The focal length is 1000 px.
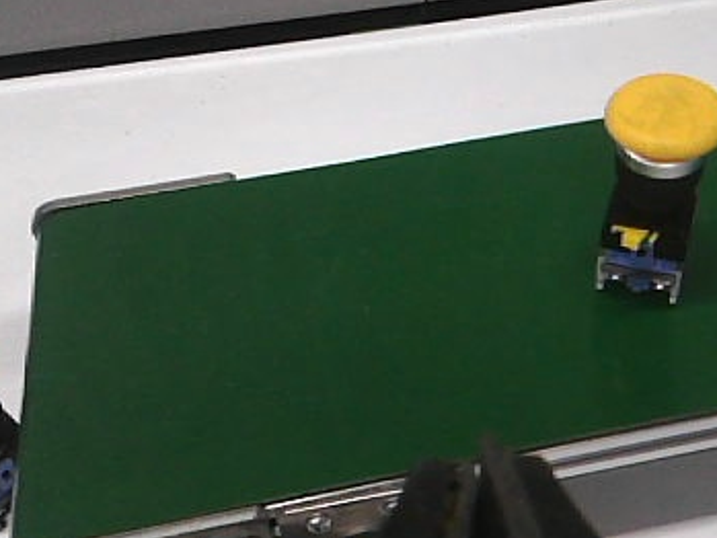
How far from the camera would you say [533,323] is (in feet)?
1.145

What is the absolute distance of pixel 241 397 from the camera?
1.128ft

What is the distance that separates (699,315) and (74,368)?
217 millimetres

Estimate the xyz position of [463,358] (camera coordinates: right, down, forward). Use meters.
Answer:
(0.036, 0.031, 0.343)

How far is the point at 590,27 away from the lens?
0.569 m

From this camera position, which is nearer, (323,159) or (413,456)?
(413,456)

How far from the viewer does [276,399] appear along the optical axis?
1.120 ft

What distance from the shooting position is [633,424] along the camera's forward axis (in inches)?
12.48

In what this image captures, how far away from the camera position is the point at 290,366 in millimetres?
350

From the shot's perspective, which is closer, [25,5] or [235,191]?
[235,191]

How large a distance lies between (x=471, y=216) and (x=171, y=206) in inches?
4.69

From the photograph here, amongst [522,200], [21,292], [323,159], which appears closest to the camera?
[522,200]

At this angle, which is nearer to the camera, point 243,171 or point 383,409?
point 383,409

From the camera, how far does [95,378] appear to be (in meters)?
0.357

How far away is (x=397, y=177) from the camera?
1.334ft

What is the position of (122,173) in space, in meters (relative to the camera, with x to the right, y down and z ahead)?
(-0.118, -0.048, 0.529)

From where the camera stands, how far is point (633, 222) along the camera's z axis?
32.3 centimetres

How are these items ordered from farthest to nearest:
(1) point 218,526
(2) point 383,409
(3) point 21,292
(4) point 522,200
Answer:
(3) point 21,292, (4) point 522,200, (2) point 383,409, (1) point 218,526

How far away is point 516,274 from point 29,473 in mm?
176

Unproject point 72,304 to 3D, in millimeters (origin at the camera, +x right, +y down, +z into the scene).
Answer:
(-103, 13, 383)

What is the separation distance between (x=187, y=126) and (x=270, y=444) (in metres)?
0.262

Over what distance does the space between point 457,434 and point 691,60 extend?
31.3cm

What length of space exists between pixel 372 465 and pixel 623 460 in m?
0.083
